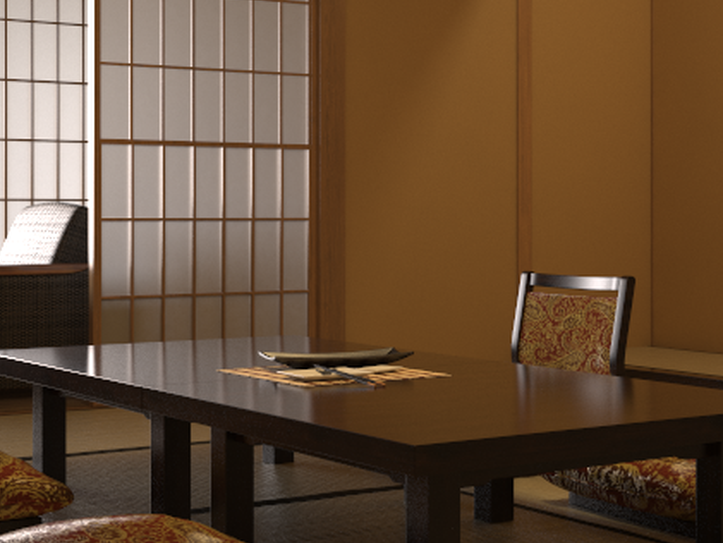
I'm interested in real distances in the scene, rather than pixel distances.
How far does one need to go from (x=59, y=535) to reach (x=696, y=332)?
4838 millimetres

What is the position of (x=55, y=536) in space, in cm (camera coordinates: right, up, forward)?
(-54, -46, 268)

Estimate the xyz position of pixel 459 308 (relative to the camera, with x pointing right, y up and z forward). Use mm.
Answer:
(426, -159, 6652)

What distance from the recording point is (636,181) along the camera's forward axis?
7.22m

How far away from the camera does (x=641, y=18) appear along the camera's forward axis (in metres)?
7.21

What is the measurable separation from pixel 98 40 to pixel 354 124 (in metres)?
1.18

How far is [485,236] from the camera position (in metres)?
6.72

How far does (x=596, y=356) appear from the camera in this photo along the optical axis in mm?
4518

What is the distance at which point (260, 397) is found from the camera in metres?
3.08

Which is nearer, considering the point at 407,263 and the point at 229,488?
the point at 229,488

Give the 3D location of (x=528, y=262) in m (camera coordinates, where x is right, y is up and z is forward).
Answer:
(0.75, 0.04, 6.85)

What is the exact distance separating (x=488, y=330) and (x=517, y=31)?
1339 mm

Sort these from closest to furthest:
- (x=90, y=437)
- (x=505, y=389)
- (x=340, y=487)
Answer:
(x=505, y=389) → (x=340, y=487) → (x=90, y=437)

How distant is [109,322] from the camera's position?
27.8 feet

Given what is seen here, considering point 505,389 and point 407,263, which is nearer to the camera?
point 505,389

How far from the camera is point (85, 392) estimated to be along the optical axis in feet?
11.6

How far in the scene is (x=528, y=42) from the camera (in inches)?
268

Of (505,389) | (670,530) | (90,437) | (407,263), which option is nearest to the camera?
(505,389)

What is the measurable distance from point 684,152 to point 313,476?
3479mm

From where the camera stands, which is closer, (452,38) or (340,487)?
(340,487)

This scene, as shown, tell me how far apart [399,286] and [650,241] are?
1477 millimetres

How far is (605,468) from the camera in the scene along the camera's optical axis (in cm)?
366

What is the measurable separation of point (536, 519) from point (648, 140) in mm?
3922
